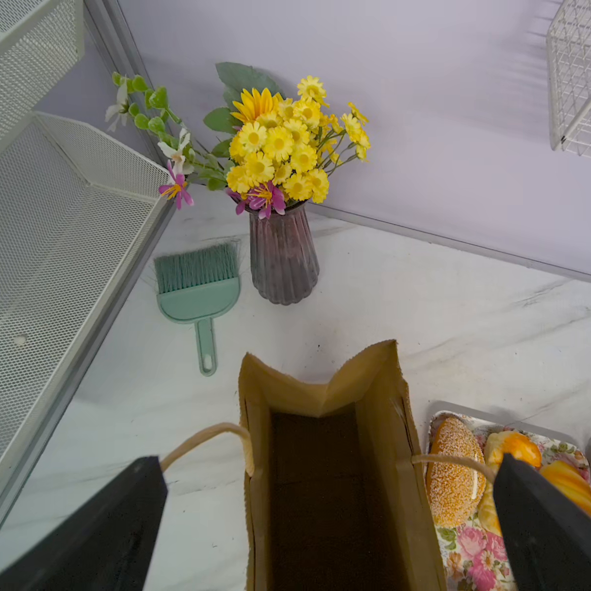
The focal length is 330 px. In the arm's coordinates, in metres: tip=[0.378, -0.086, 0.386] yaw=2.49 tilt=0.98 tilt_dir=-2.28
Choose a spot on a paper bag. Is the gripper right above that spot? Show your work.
Paper bag: at (341, 530)
Going straight down, the gripper lands at: (317, 488)
Error right in the picture ~ 0.029 m
Error up in the picture ~ -0.041 m
Picture right, in the arm's axes = (cos(yaw), sin(yaw)) = (cos(2.49), sin(2.49)) = (-0.795, 0.606)
Picture up, in the arm's axes = (-sin(yaw), cos(yaw)) = (-0.606, -0.795)
Move = error right * picture right + error up * picture up = 0.029 * (-0.795, 0.606) + (-0.041) * (-0.606, -0.795) = (0.002, 0.050) m
New position = tip + move = (0.378, -0.086) + (0.002, 0.050) = (0.380, -0.036) m
Length of the move = sqrt(0.002**2 + 0.050**2) = 0.050 m
Lined up (within 0.02 m)? 0.050 >= 0.02, so no
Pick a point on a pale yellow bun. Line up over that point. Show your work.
Pale yellow bun: at (453, 483)
Going straight down, the gripper lands at: (317, 488)
Error right in the picture ~ 0.160 m
Error up in the picture ~ 0.004 m
Picture right, in the arm's axes = (cos(yaw), sin(yaw)) = (cos(2.49), sin(2.49)) = (-0.795, 0.606)
Picture up, in the arm's axes = (-sin(yaw), cos(yaw)) = (-0.606, -0.795)
Move = error right * picture right + error up * picture up = 0.160 * (-0.795, 0.606) + 0.004 * (-0.606, -0.795) = (-0.130, 0.094) m
New position = tip + move = (0.378, -0.086) + (-0.130, 0.094) = (0.248, 0.008) m
Length of the move = sqrt((-0.130)**2 + 0.094**2) = 0.160 m
Lined up before the move (within 0.02 m)? 0.160 >= 0.02, so no
